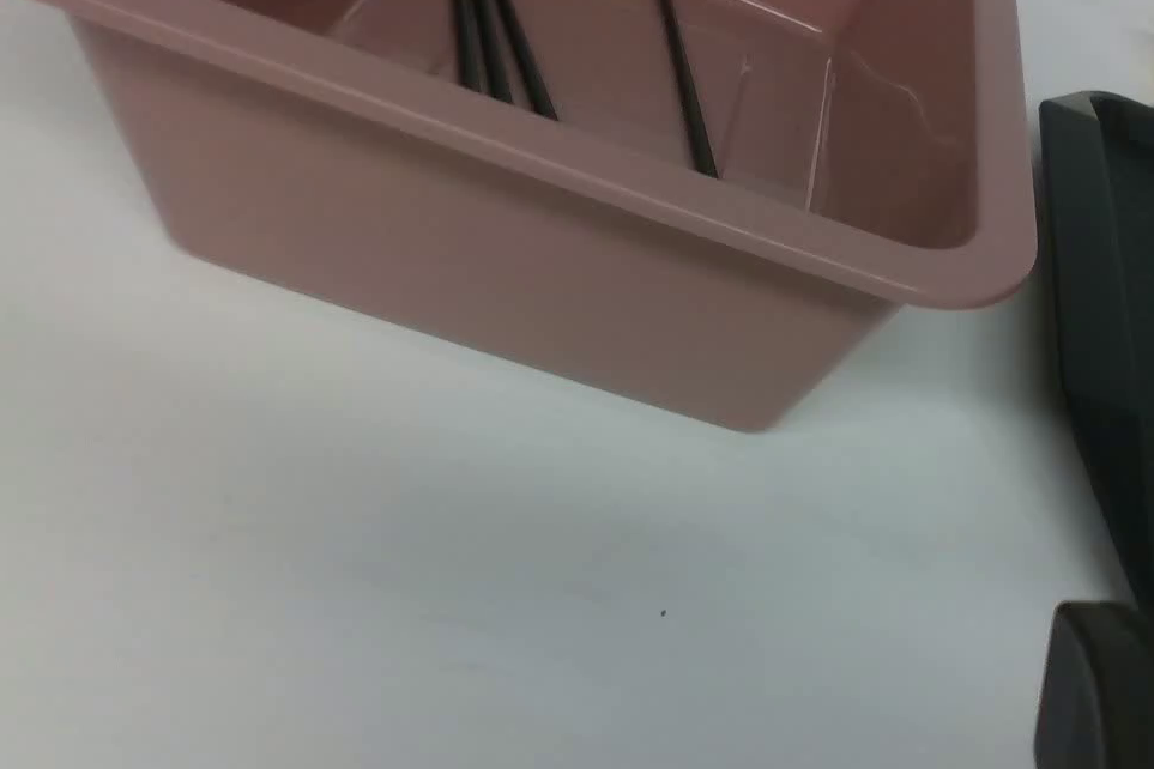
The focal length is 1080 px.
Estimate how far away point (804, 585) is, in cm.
28.6
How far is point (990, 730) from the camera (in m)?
0.275
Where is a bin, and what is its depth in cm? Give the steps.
Pixel: (560, 242)
Edges: (151, 199), (1032, 199)
Apparent size = 1032 − 151 = 881 px
Actual size ≈ 22.2 cm
Distance from the camera = focal length × actual size / apparent size = 1080 × 22.2 / 881 = 27.2 cm
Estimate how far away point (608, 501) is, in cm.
28.6
